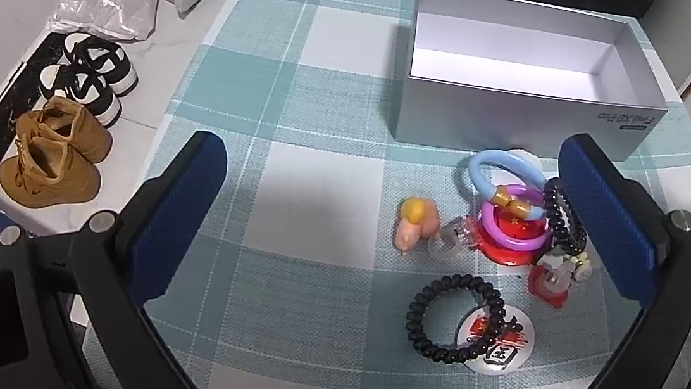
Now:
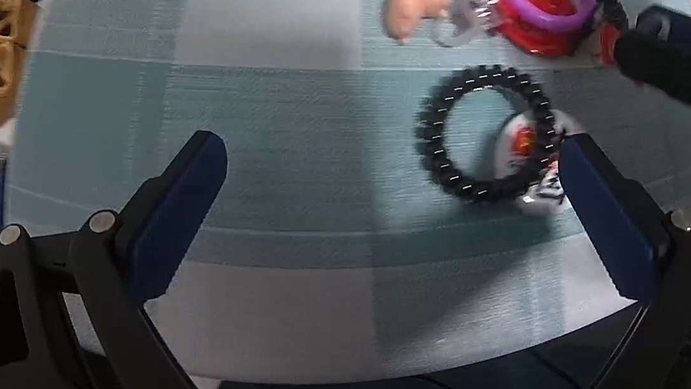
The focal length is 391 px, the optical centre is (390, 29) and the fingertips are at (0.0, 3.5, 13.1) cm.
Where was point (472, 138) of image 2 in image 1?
[443, 321]
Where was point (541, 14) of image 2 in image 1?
[508, 239]
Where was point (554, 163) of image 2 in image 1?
[500, 342]
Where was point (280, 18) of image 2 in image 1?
[320, 226]
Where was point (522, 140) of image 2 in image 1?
[479, 325]
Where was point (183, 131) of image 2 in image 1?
[244, 292]
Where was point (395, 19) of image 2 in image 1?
[399, 241]
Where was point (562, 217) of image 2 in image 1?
[504, 377]
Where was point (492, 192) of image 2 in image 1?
[449, 357]
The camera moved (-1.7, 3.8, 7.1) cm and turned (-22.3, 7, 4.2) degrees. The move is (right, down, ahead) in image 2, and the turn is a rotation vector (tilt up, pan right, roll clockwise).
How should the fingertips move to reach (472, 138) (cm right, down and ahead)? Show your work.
In image 1: (443, 321)
Lens distortion: too large to triangulate
Estimated depth ≈ 14.0 cm
Right of the camera ≈ 3.1 cm
Down from the camera ≈ 4.1 cm
From the fingertips = (right, down, depth) - fingertips = (3.1, 4.1, 14.0) - (0.0, 3.5, 13.1) = (3.1, 0.6, 0.9) cm
Would closing now pinch that exact spot? maybe
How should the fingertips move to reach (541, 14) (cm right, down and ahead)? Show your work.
In image 1: (508, 239)
Lens distortion: too large to triangulate
Estimated depth ≈ 14.8 cm
Right of the camera ≈ 6.0 cm
Down from the camera ≈ -0.6 cm
From the fingertips = (right, down, depth) - fingertips = (6.0, -0.6, 14.8) - (0.0, 3.5, 13.1) = (6.0, -4.1, 1.7) cm
Would closing now pinch that exact spot? no
